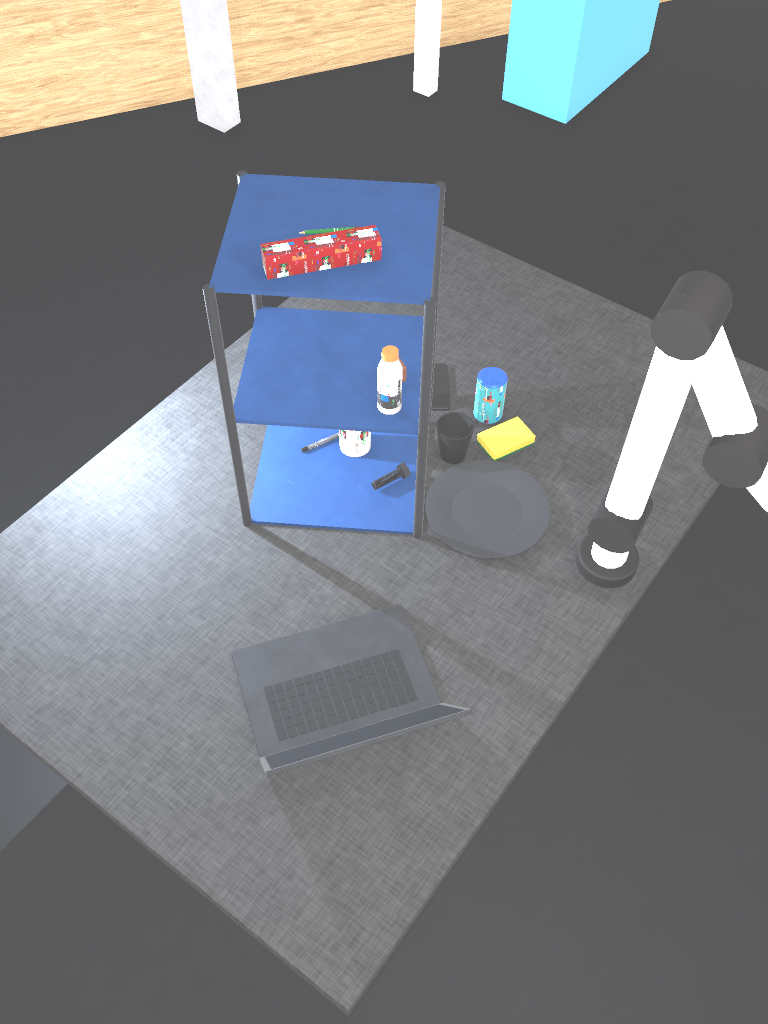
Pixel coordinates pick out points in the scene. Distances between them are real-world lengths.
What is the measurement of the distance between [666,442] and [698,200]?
2697 mm

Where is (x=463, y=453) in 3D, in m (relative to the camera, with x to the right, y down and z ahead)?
(0.173, -0.127, 2.195)

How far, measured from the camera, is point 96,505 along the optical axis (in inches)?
84.30

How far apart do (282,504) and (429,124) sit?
2810 mm

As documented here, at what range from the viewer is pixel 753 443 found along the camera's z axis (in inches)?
61.35

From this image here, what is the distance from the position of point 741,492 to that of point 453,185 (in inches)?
70.65

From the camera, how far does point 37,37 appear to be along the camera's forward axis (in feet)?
13.27

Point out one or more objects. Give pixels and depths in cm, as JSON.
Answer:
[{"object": "bottle", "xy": [389, 381], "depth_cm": 180.7}, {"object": "cup", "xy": [454, 436], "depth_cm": 223.2}]

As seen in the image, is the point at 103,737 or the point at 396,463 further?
the point at 396,463

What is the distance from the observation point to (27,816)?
2.47 meters

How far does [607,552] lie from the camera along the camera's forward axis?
1.97 m

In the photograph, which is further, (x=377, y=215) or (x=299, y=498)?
(x=299, y=498)

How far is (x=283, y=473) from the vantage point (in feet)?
7.18

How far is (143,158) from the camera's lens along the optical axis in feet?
13.76

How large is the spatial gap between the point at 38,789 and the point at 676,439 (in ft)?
5.77

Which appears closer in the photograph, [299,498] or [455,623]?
[455,623]

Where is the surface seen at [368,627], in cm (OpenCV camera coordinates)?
(-3.0, 22.3, 194.7)

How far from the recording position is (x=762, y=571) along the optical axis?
293.6 cm
